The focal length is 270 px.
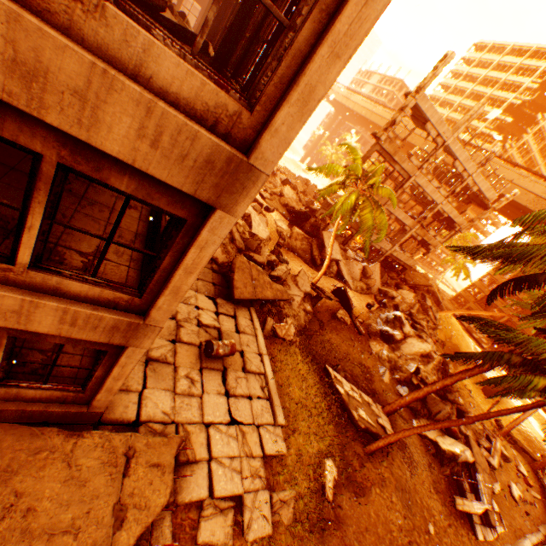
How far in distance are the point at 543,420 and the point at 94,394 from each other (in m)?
49.8

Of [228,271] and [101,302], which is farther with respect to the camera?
[228,271]

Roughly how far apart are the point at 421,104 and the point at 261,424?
21704 millimetres

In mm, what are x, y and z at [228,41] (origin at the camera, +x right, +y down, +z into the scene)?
(-995, -5147, 6066)

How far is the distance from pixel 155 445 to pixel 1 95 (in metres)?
6.43

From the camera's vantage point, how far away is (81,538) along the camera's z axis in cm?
438

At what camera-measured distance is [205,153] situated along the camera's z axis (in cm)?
286

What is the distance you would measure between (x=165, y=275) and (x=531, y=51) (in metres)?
80.2

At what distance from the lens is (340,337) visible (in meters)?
17.1

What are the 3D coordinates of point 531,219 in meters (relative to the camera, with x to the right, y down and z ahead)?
(7.82, -1.62, 8.27)

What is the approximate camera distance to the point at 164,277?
13.1 ft

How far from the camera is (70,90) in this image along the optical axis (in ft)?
7.50

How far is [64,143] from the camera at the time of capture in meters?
2.63

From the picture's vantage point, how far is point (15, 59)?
6.86 feet

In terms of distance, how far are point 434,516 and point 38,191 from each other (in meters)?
16.7

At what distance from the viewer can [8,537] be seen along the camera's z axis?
3.95m

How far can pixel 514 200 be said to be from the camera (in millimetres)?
32781

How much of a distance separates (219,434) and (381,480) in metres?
7.46

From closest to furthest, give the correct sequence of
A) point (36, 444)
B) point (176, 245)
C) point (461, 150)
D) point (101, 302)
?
point (176, 245)
point (101, 302)
point (36, 444)
point (461, 150)

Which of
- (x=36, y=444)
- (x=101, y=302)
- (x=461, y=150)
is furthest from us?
(x=461, y=150)

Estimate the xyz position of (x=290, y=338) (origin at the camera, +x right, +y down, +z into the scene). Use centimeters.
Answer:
(80, 297, 1243)

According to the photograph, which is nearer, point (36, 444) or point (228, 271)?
point (36, 444)

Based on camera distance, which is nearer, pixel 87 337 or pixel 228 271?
pixel 87 337
